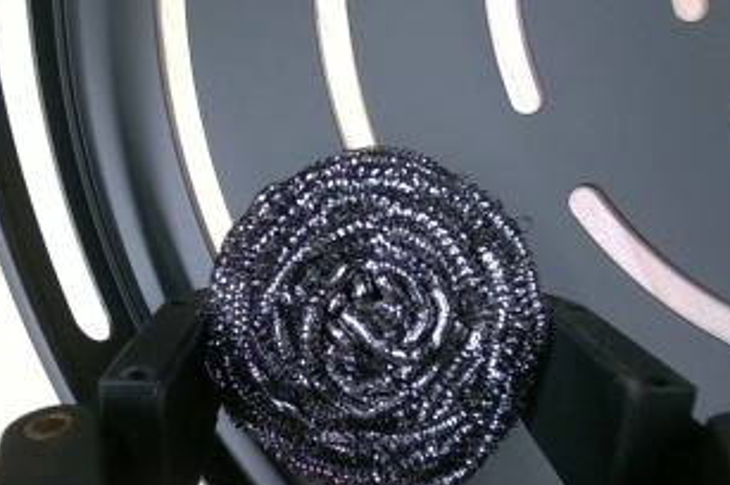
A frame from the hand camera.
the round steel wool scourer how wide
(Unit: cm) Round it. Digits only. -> 5
